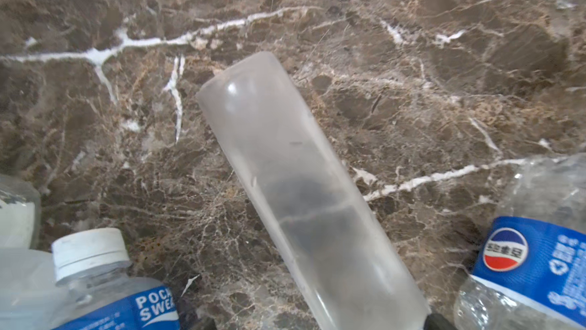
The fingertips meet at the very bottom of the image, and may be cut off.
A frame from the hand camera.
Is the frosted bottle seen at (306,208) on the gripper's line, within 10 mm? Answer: no
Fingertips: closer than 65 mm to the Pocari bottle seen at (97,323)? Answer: no
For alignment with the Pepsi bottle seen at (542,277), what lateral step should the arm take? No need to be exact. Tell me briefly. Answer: About 122 mm right.
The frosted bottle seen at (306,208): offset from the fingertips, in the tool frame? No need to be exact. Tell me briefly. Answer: You'd move 9 mm left, 24 mm up and 53 mm forward.
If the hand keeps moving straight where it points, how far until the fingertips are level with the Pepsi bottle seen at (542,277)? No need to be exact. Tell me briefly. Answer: About 31 mm.
